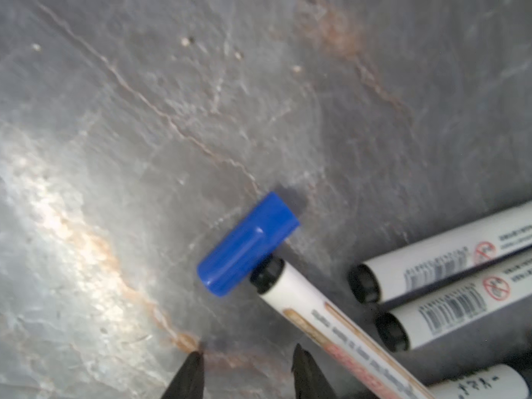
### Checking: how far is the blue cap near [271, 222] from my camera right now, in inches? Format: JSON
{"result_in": 3.2}

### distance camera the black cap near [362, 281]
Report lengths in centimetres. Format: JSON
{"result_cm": 9.0}

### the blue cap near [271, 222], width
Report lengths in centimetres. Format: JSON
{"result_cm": 1.3}

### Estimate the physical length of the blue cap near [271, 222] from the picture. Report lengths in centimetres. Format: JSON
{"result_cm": 3.5}

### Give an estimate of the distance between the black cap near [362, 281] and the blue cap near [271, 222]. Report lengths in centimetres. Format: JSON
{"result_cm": 3.9}

